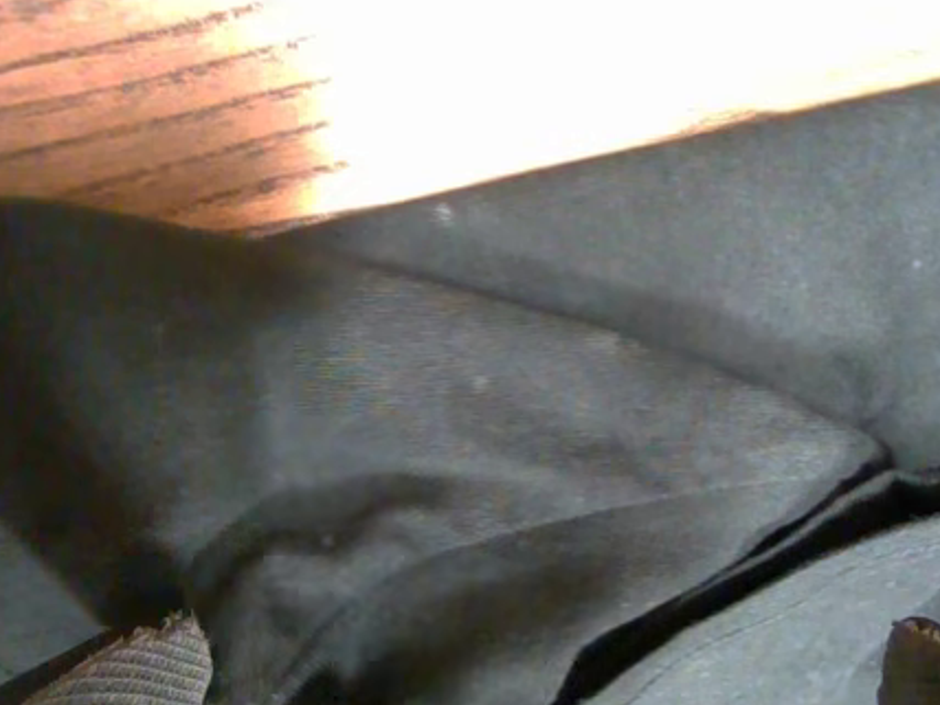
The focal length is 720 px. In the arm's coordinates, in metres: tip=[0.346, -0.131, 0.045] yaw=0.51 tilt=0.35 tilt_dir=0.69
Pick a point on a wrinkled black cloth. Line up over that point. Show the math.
Wrinkled black cloth: pixel (547, 442)
Going straight down, the gripper lands at: (475, 507)
Offset right in the image ~ 0.013 m
Offset up in the image ~ 0.010 m
Image right, in the arm's axes = (cos(yaw), sin(yaw)) = (cos(0.51), sin(0.51)) = (0.873, 0.488)
Image up, in the arm's axes = (-sin(yaw), cos(yaw)) = (-0.488, 0.873)
Move = offset right * image right + offset up * image up = 0.013 * (0.873, 0.488) + 0.010 * (-0.488, 0.873) = (0.006, 0.015) m
Goal = tip + move = (0.346, -0.131) + (0.006, 0.015) = (0.352, -0.116) m
Length of the move = sqrt(0.006**2 + 0.015**2) = 0.016 m
Already lined up (within 0.02 m)? 0.016 < 0.02, so yes
